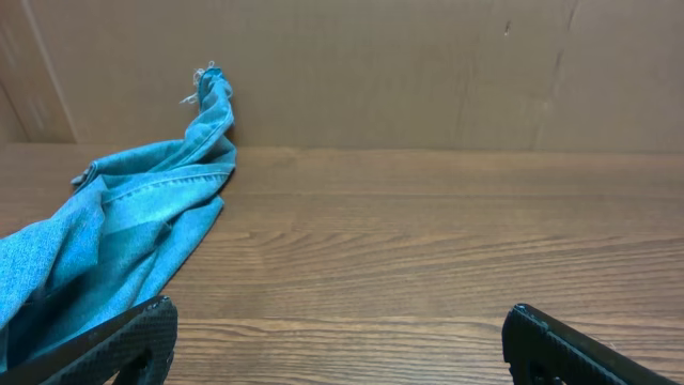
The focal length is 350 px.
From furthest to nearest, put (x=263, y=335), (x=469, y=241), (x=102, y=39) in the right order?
(x=102, y=39)
(x=469, y=241)
(x=263, y=335)

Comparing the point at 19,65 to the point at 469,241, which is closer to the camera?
the point at 469,241

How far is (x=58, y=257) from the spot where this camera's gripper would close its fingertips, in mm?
239

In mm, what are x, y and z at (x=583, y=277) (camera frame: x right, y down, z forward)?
(244, 85, 349)

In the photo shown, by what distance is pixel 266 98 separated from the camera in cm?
57.1

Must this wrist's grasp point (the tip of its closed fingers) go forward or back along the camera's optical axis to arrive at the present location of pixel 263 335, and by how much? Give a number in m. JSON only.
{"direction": "forward", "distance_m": 0.186}

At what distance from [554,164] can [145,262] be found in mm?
611

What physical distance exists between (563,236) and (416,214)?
0.17m

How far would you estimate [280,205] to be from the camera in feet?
1.48

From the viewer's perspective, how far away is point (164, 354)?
0.295ft

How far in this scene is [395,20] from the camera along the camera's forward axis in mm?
522

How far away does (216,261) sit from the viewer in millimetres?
355

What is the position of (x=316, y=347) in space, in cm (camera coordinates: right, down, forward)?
(-2.0, 12.1, 27.3)

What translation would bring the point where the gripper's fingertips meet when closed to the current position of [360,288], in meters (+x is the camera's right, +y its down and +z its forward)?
(0.018, 0.056, 0.233)

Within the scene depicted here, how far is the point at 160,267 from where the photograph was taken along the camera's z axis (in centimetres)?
32.7

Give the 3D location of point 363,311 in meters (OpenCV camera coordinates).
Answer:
(0.018, 0.104, 0.304)

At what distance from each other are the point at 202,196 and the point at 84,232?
16.6 cm

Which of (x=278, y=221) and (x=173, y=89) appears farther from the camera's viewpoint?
(x=173, y=89)

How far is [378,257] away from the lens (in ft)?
1.21

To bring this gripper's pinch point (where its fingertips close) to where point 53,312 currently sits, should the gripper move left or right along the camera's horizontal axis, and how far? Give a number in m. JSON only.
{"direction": "left", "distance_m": 0.210}

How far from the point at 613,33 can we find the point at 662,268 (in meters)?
0.39

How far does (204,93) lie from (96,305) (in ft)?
1.17

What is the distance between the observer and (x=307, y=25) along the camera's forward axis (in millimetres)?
520

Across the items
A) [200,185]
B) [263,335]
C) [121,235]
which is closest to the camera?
[263,335]

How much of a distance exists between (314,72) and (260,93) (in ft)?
0.32

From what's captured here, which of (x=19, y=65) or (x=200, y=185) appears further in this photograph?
(x=19, y=65)

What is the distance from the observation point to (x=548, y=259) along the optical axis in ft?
1.22
